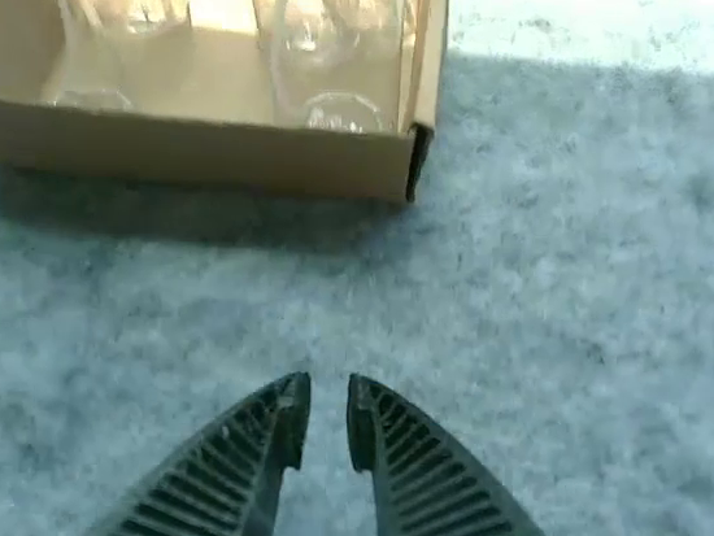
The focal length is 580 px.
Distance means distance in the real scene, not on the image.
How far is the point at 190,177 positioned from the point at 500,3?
0.492ft

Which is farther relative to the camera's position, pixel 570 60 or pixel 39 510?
pixel 570 60

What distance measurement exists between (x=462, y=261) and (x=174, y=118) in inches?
3.80

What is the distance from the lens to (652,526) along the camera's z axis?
0.149m

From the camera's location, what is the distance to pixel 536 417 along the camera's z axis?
0.533 feet

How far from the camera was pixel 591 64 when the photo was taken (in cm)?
22.9

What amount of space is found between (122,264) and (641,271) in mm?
164

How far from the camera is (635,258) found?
0.610 ft

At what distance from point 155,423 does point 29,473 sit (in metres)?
0.034

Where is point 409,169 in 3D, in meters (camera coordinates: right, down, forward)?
(0.016, -0.030, 0.180)

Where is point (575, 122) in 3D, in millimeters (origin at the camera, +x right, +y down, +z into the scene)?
(80, -53, 214)

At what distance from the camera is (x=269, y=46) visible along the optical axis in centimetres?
23.4

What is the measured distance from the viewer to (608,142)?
0.687ft

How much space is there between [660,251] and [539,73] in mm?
84

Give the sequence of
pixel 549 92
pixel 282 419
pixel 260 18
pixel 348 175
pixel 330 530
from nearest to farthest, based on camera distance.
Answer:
pixel 282 419 < pixel 330 530 < pixel 348 175 < pixel 549 92 < pixel 260 18

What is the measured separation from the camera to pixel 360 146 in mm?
168

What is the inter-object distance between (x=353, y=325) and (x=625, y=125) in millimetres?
126

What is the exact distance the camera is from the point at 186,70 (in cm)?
22.8

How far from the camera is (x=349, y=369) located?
0.555 feet

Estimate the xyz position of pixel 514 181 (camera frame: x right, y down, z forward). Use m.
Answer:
(0.054, -0.030, 0.201)

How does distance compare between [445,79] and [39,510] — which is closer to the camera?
[39,510]

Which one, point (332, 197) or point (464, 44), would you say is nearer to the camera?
point (332, 197)

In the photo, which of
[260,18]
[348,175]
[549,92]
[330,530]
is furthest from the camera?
[260,18]
